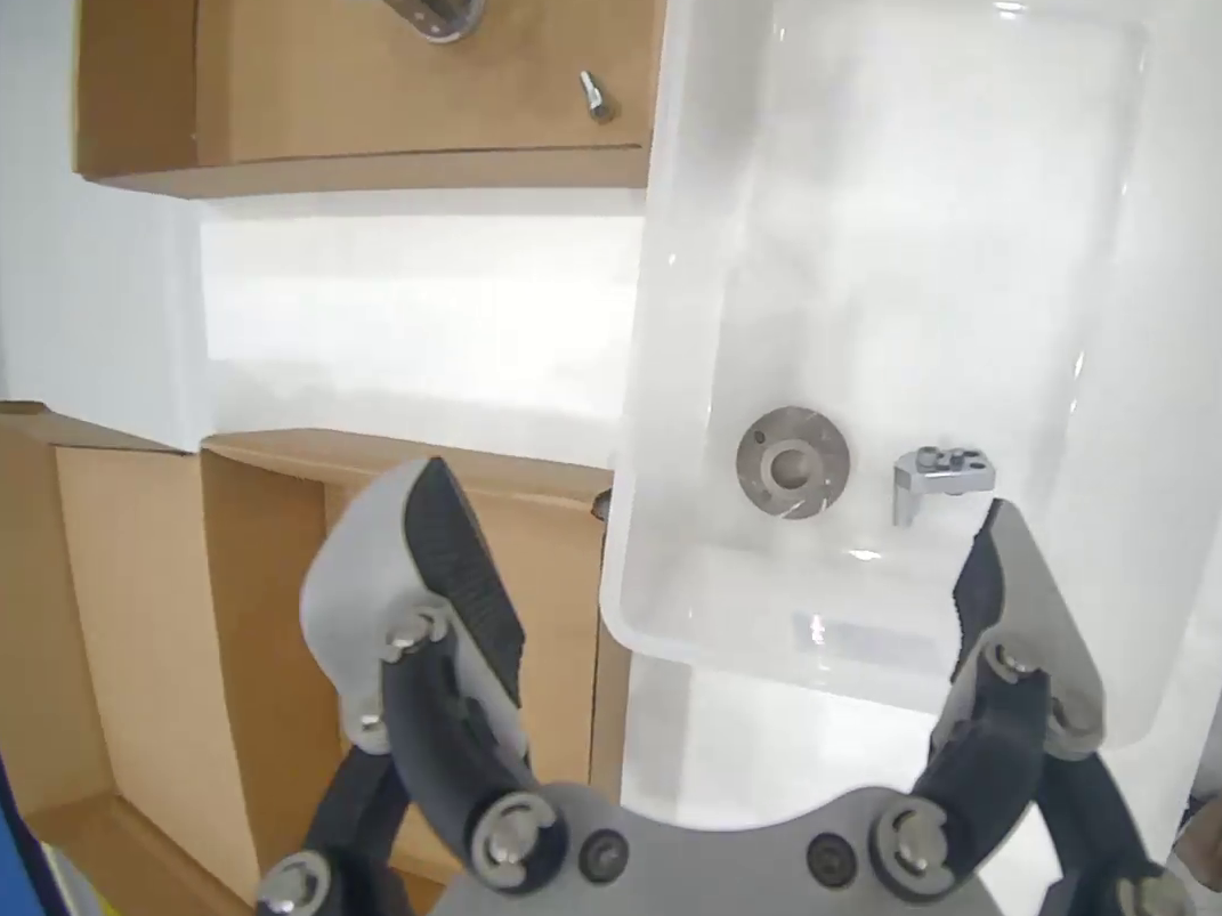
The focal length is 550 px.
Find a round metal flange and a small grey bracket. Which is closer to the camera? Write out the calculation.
Round metal flange: pixel (793, 460), depth ~ 26.7 cm
Small grey bracket: pixel (938, 478), depth ~ 23.8 cm
Depths: 23.8 < 26.7
Answer: small grey bracket
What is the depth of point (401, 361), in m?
0.30
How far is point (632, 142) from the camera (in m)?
0.25
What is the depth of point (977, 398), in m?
0.25
